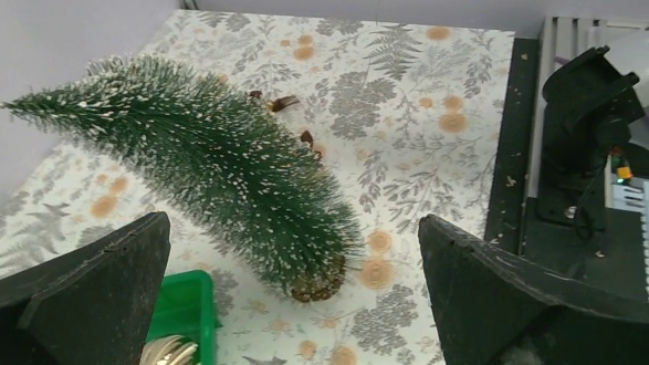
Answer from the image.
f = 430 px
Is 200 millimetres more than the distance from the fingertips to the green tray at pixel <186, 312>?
no
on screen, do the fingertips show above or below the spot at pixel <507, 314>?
above
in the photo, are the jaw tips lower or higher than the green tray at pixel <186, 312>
higher
